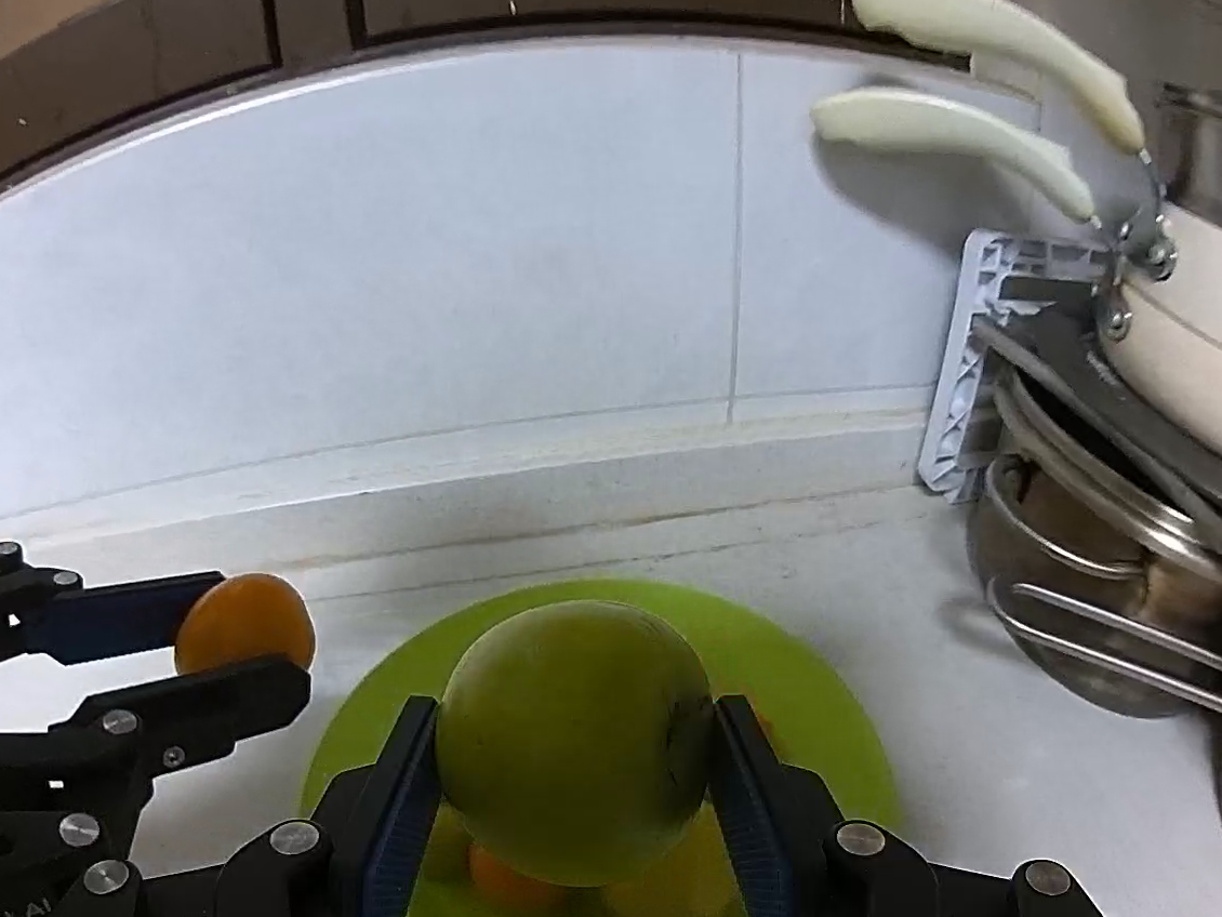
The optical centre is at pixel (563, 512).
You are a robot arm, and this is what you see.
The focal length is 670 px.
> Can you work out the 3D position of the green apple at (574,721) relative to the camera? Please use x right, y down, z forward and give the numbers in millimetres.
[0, 27, 92]
